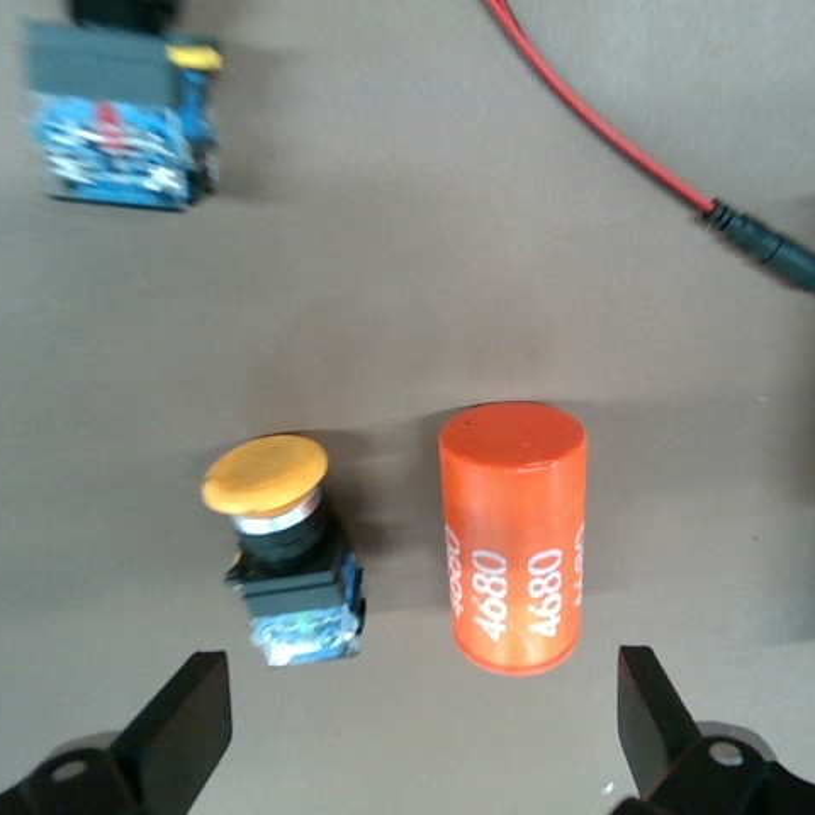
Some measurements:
If the orange cylinder @ x=513, y=535 were pushed toward the right edge of the photo, would it get horizontally farther from the yellow-capped button @ x=286, y=550? Yes.
If a robot that mixes up left and right were told to grab the one on the left in this view, which of the orange cylinder @ x=513, y=535 or the yellow-capped button @ x=286, y=550 would it grab? The orange cylinder.
